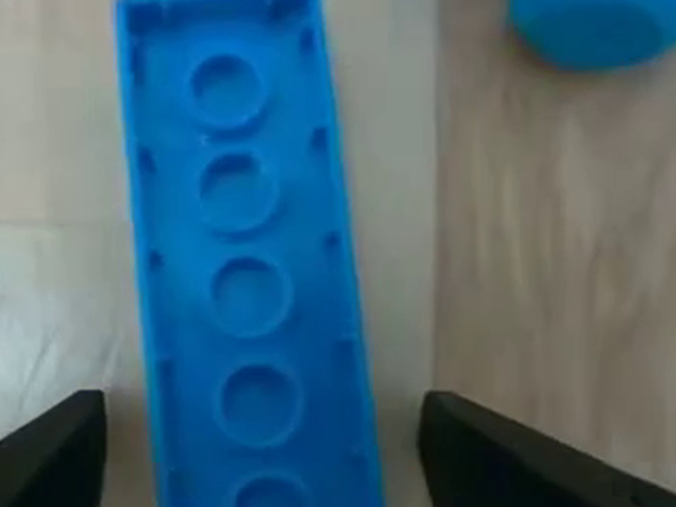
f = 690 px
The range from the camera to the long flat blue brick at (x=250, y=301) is 101 mm.
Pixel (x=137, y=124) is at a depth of 101 mm.
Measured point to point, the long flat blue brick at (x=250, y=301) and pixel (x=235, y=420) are 17 mm apart.
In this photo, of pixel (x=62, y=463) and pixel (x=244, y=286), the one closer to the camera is pixel (x=62, y=463).
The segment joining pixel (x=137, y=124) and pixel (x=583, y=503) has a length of 76 mm.
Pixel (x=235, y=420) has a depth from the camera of 97 mm.
